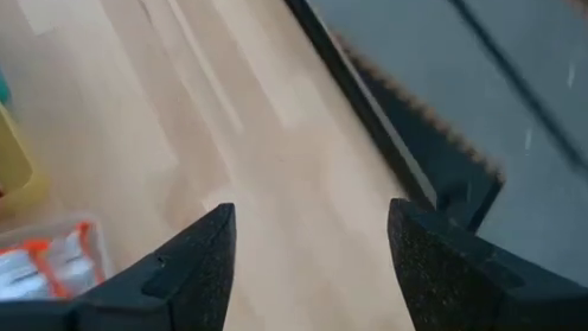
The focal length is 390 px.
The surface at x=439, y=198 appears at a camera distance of 52.1 centimetres.
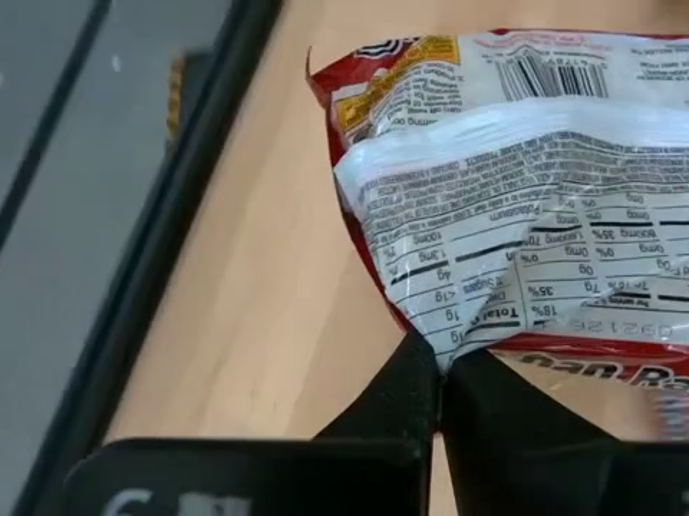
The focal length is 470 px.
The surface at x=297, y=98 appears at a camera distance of 28.7 centimetres.
